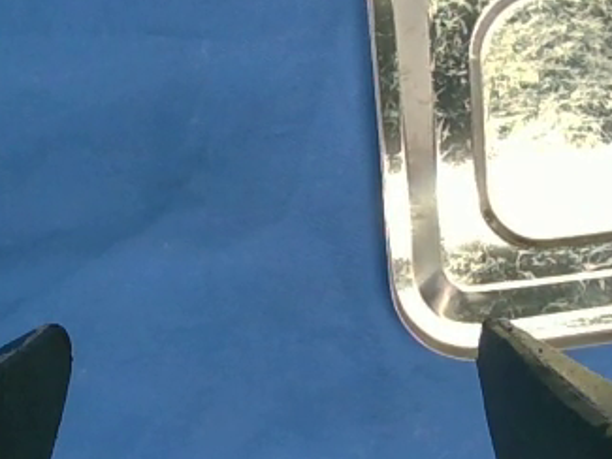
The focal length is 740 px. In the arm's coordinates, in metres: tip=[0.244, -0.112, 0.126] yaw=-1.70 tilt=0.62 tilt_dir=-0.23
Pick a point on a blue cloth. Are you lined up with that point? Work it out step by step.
Blue cloth: at (36, 59)
Where the gripper would land, going straight down: (265, 211)
Error right in the picture ~ -0.073 m
Error up in the picture ~ 0.051 m
Picture right, in the arm's axes = (cos(yaw), sin(yaw)) = (cos(-1.70), sin(-1.70)) = (-0.129, -0.992)
Picture up, in the arm's axes = (-sin(yaw), cos(yaw)) = (0.992, -0.129)
Move = error right * picture right + error up * picture up = -0.073 * (-0.129, -0.992) + 0.051 * (0.992, -0.129) = (0.060, 0.066) m
New position = tip + move = (0.244, -0.112) + (0.060, 0.066) = (0.304, -0.046) m
Distance to move = sqrt(0.060**2 + 0.066**2) = 0.089 m
Lined up (within 0.02 m)? 0.089 >= 0.02, so no
